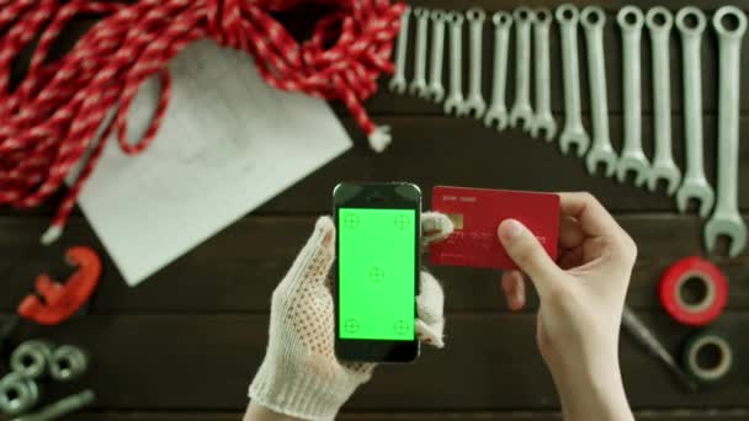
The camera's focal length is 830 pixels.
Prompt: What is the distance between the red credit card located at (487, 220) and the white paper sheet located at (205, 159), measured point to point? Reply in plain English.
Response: Going straight from the red credit card located at (487, 220) to the white paper sheet located at (205, 159) covers 25.8 centimeters.

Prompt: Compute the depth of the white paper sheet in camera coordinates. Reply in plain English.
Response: The camera sees the white paper sheet at a depth of 68.8 centimeters.

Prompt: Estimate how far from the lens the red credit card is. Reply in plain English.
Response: The camera is separated from the red credit card by 55.6 centimeters.

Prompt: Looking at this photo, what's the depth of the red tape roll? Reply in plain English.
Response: The distance from the camera to the red tape roll is 67.7 centimeters.

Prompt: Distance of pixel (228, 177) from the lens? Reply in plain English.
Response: Pixel (228, 177) appears at a camera distance of 68.6 centimeters.

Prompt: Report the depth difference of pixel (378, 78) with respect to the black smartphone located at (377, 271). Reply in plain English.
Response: The extra depth of pixel (378, 78) over the black smartphone located at (377, 271) is 11.8 centimeters.

